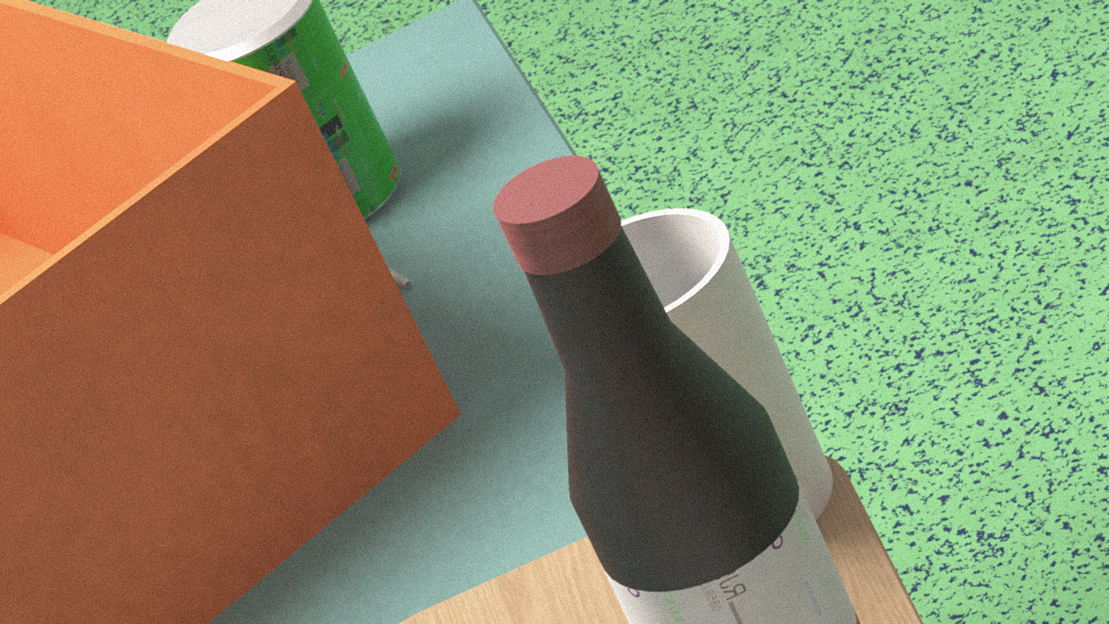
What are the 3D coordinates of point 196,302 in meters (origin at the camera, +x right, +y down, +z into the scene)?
(-0.139, -0.004, 1.360)

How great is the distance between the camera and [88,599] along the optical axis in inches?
53.50

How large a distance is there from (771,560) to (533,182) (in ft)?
0.412

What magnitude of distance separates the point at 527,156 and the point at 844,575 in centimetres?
51.9

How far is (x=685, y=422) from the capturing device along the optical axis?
0.938 metres

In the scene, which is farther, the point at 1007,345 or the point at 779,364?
the point at 1007,345

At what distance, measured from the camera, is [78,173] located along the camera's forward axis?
1.606 meters

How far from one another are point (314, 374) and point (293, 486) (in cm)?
4.7

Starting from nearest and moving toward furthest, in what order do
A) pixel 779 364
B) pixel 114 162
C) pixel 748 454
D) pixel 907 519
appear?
pixel 748 454 → pixel 779 364 → pixel 114 162 → pixel 907 519

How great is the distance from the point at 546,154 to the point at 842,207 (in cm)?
109.8

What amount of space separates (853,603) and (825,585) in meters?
0.139

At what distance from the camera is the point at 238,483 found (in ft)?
4.560

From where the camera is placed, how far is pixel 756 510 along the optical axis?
3.117 ft

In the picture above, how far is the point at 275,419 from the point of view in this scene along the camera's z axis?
1.394 m

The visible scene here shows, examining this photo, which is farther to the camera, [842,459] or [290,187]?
[842,459]

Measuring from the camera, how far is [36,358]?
52.03 inches

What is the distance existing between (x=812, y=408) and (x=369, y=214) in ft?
2.992

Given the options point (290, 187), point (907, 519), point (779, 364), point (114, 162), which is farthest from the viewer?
point (907, 519)

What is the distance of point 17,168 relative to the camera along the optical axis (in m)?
1.667

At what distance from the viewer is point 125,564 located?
1.366m

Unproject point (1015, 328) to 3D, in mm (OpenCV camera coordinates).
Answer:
(326, 11, 2461)

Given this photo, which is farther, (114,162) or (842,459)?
(842,459)

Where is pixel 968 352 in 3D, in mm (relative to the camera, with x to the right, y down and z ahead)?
(292, 29, 2459)
